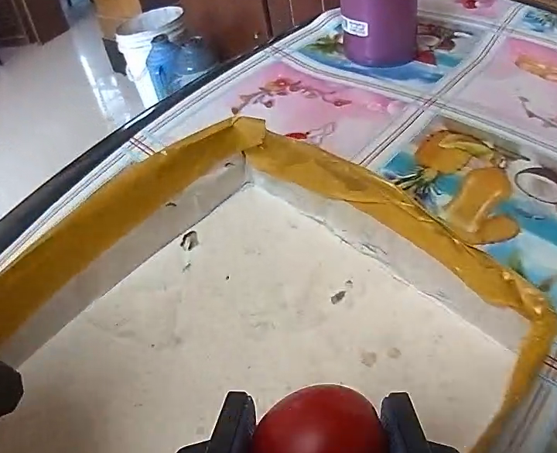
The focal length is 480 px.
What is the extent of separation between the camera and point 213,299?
222mm

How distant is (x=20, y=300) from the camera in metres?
0.203

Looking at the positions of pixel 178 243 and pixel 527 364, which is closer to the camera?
pixel 527 364

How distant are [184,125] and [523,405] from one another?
0.278m

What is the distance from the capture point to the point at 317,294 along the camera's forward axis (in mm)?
214

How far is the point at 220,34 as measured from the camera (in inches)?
61.57

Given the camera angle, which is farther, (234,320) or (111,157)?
(111,157)

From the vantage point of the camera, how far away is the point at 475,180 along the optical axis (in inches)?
10.13

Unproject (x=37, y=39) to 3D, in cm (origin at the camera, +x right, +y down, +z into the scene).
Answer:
(-189.4, -150.5, 320.1)

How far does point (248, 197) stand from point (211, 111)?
0.369 ft

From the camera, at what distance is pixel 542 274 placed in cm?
20.4

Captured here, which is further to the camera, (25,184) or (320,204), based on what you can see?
(25,184)

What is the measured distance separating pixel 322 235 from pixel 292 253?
1.8 cm

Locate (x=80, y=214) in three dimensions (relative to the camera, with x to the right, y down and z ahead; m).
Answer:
(-0.094, -0.007, 0.213)

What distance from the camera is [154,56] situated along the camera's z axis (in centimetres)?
159.2

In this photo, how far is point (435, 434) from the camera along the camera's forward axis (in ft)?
0.522

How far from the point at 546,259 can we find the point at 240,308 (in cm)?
15.3

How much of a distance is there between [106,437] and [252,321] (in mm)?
84

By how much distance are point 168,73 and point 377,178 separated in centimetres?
153.1

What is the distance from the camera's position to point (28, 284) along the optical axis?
20.4 centimetres

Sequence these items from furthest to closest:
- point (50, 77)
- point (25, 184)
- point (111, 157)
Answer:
point (50, 77)
point (25, 184)
point (111, 157)

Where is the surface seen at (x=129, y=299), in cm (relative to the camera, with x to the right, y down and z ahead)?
(-7.6, 3.5, 23.0)

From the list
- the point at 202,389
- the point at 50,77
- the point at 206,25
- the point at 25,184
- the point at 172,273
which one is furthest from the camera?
the point at 50,77
